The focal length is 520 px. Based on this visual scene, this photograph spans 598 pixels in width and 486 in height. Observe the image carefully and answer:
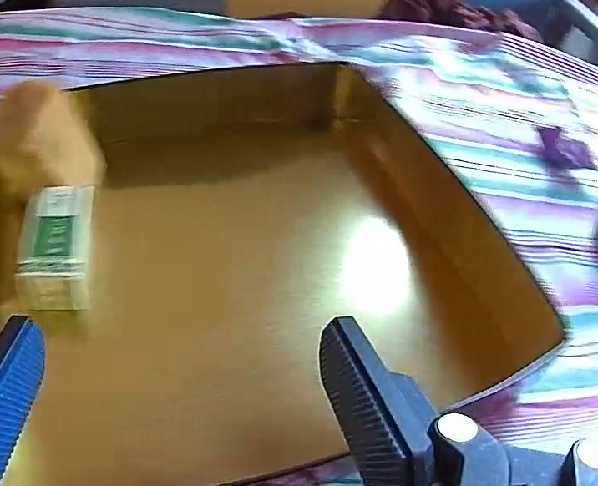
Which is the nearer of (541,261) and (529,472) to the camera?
(529,472)

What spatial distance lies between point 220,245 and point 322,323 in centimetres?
7.9

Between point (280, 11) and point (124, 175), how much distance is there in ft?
2.497

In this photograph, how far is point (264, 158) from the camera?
37.4 cm

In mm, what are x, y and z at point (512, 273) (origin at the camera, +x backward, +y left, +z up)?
(-271, -120, -19)

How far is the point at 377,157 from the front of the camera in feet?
1.255

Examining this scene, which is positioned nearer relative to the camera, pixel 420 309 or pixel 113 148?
pixel 420 309

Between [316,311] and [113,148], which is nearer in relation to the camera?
[316,311]

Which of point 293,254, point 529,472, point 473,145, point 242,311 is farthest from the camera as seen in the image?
point 473,145

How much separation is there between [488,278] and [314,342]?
110 millimetres

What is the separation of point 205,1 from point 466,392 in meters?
0.921

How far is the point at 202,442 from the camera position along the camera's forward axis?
0.228m

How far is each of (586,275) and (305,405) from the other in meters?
0.244

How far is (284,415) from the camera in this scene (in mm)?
246

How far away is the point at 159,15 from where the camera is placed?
50.4cm

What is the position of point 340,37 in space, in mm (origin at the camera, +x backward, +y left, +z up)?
(-587, -57, 243)

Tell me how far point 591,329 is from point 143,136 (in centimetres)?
35.6

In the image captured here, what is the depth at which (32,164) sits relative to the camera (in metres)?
0.265

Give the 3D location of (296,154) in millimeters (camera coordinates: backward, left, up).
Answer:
(-383, 2, 65)

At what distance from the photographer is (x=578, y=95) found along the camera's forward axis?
1.841ft

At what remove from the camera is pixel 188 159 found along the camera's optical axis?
1.185 feet

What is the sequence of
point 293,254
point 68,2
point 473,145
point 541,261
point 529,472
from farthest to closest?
point 68,2 → point 473,145 → point 541,261 → point 293,254 → point 529,472

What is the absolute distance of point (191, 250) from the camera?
0.305 m
